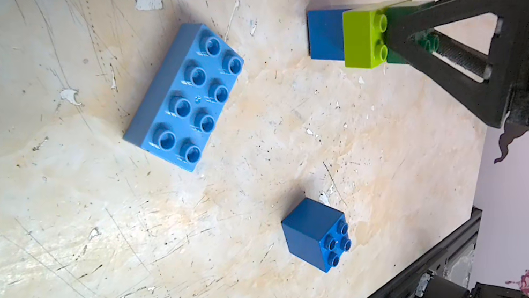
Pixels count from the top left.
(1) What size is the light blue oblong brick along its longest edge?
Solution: 6.2 centimeters
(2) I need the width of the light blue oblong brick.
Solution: 3.6 centimeters
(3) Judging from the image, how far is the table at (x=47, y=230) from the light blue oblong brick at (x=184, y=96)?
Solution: 8.1 centimeters
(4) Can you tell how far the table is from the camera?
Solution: 15.7 centimeters
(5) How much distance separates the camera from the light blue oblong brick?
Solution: 17.3 centimeters
